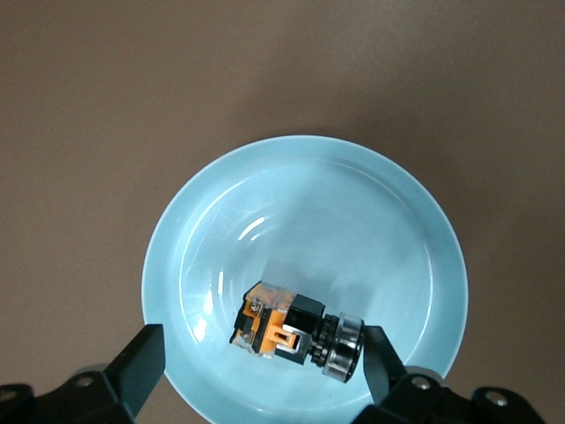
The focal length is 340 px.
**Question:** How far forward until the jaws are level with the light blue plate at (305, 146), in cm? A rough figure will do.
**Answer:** roughly 3 cm

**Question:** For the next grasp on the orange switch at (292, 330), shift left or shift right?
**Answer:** right

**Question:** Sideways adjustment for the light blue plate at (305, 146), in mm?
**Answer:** right by 22 mm

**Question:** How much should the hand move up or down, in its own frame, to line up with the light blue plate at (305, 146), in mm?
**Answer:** up by 98 mm

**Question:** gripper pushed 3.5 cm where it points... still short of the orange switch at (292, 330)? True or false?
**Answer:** false

